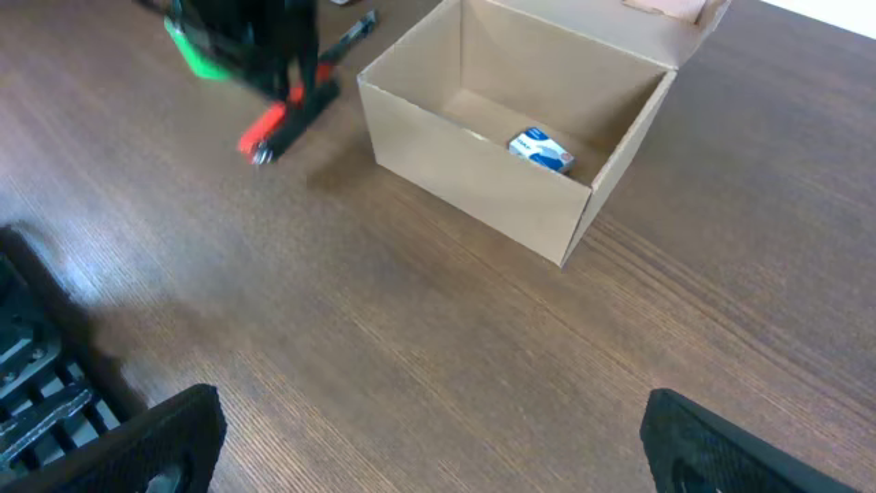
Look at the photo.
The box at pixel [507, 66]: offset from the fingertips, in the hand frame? 6.5 cm to the right, 5.1 cm up, 36.9 cm forward.
